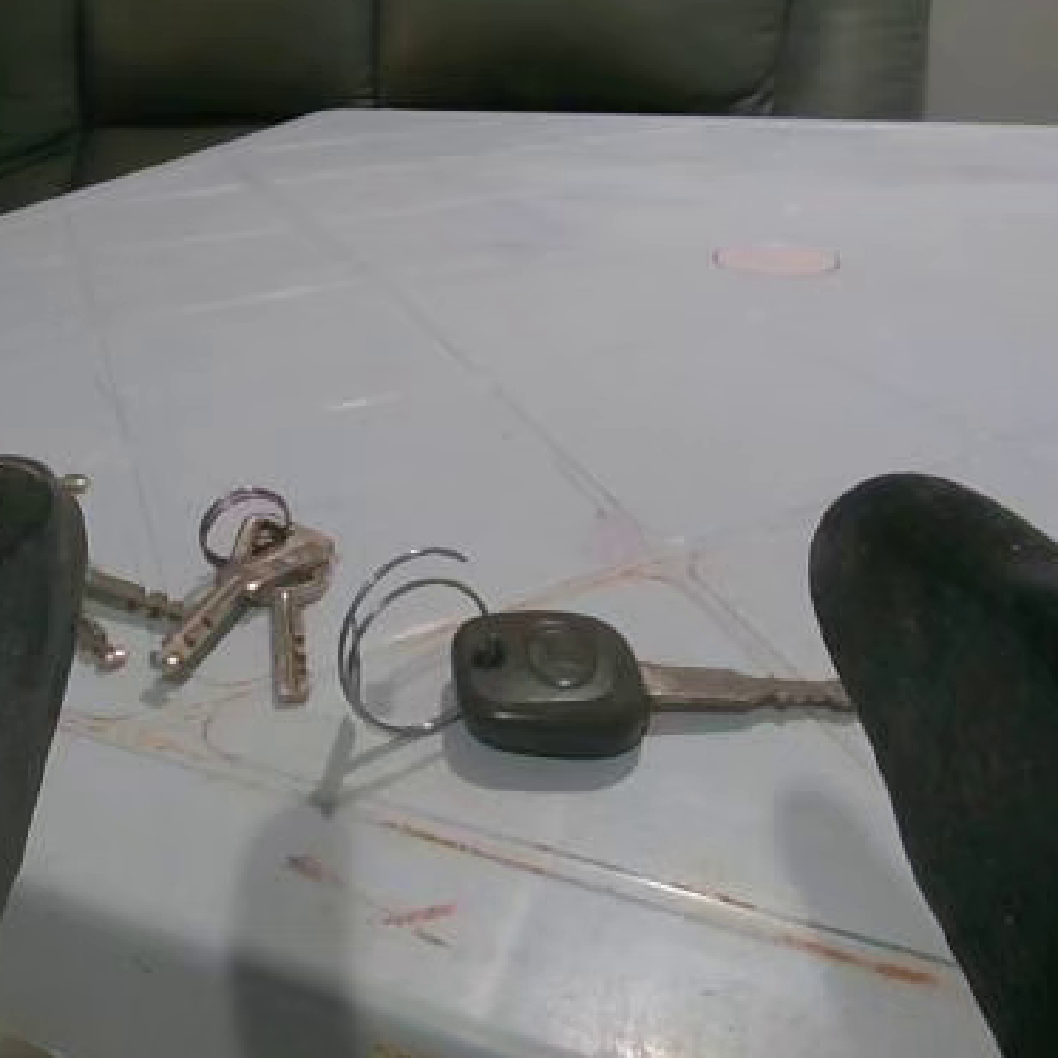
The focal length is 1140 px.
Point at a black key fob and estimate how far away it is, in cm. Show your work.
Position in the image: (546, 679)
Endpoints: (455, 683), (642, 683)
Apparent size = 642 - 455 = 187 px
Physical size ~ 3.2 cm
Distance from the camera = focal length * physical size / apparent size = 1140 * 3.2 / 187 = 19.5 cm
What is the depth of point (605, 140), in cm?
71.3
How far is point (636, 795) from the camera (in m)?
0.182
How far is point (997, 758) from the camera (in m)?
0.076
